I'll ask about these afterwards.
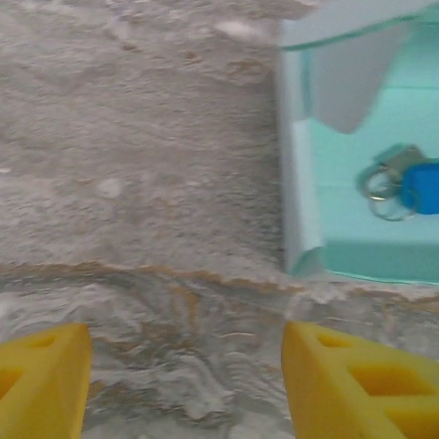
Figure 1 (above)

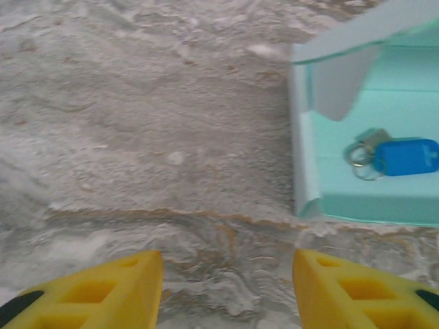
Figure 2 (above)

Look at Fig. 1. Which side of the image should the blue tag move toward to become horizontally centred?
Left

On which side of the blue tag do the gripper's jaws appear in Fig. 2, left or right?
Left

